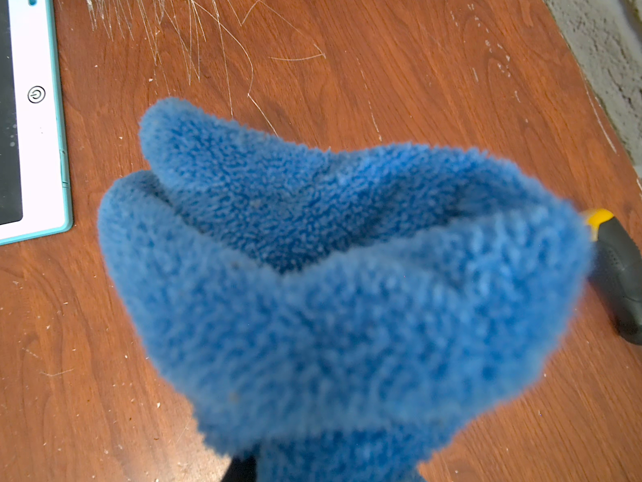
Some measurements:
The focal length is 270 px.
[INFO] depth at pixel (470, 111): 22.2cm
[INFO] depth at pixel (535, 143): 22.4cm
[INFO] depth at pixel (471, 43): 23.0cm
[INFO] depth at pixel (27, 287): 17.0cm
